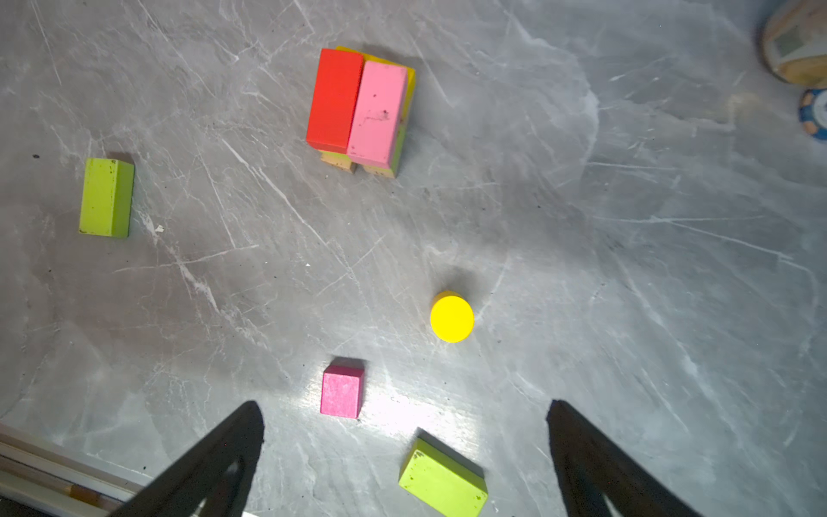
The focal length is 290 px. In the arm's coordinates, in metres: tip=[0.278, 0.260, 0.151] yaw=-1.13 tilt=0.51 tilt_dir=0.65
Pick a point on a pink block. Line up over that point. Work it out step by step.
Pink block: pixel (371, 142)
Where the gripper would land: (420, 323)
Gap right in the picture ≈ -0.029 m
Gap up in the picture ≈ 0.120 m
Picture right, in the arm's axes = (cos(yaw), sin(yaw)) = (cos(-1.13), sin(-1.13)) = (0.427, -0.904)
Picture up, in the arm's axes = (-sin(yaw), cos(yaw)) = (0.904, 0.427)
Move = gap right × picture right + gap up × picture up = -0.029 × (0.427, -0.904) + 0.120 × (0.904, 0.427) = (0.096, 0.077) m
New position = tip + move = (0.278, 0.260) + (0.096, 0.077) = (0.374, 0.337) m
Distance to move = √(0.096² + 0.077²) = 0.123 m
Lined up already (within 0.02 m)? 0.123 ≥ 0.02, so no
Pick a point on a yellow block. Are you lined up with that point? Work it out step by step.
Yellow block: pixel (452, 315)
Where the gripper would land: (420, 323)
Gap right in the picture ≈ 0.023 m
Gap up in the picture ≈ 0.012 m
Picture right, in the arm's axes = (cos(yaw), sin(yaw)) = (cos(-1.13), sin(-1.13)) = (0.427, -0.904)
Picture up, in the arm's axes = (-sin(yaw), cos(yaw)) = (0.904, 0.427)
Move = gap right × picture right + gap up × picture up = 0.023 × (0.427, -0.904) + 0.012 × (0.904, 0.427) = (0.021, -0.016) m
New position = tip + move = (0.278, 0.260) + (0.021, -0.016) = (0.299, 0.244) m
Distance to move = √(0.021² + (-0.016)²) = 0.026 m
Lined up (within 0.02 m)? 0.026 ≥ 0.02, so no
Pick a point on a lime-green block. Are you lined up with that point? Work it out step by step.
Lime-green block: pixel (110, 175)
Where the gripper would land: (420, 323)
Gap right in the picture ≈ -0.257 m
Gap up in the picture ≈ 0.114 m
Picture right, in the arm's axes = (cos(yaw), sin(yaw)) = (cos(-1.13), sin(-1.13)) = (0.427, -0.904)
Picture up, in the arm's axes = (-sin(yaw), cos(yaw)) = (0.904, 0.427)
Move = gap right × picture right + gap up × picture up = -0.257 × (0.427, -0.904) + 0.114 × (0.904, 0.427) = (-0.007, 0.281) m
New position = tip + move = (0.278, 0.260) + (-0.007, 0.281) = (0.271, 0.541) m
Distance to move = √((-0.007)² + 0.281²) = 0.281 m
Lined up (within 0.02 m)? 0.281 ≥ 0.02, so no
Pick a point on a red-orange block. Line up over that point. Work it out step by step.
Red-orange block: pixel (337, 76)
Where the gripper would land: (420, 323)
Gap right in the picture ≈ -0.052 m
Gap up in the picture ≈ 0.163 m
Picture right, in the arm's axes = (cos(yaw), sin(yaw)) = (cos(-1.13), sin(-1.13)) = (0.427, -0.904)
Picture up, in the arm's axes = (-sin(yaw), cos(yaw)) = (0.904, 0.427)
Move = gap right × picture right + gap up × picture up = -0.052 × (0.427, -0.904) + 0.163 × (0.904, 0.427) = (0.125, 0.117) m
New position = tip + move = (0.278, 0.260) + (0.125, 0.117) = (0.403, 0.377) m
Distance to move = √(0.125² + 0.117²) = 0.171 m
Lined up already (within 0.02 m)? 0.171 ≥ 0.02, so no
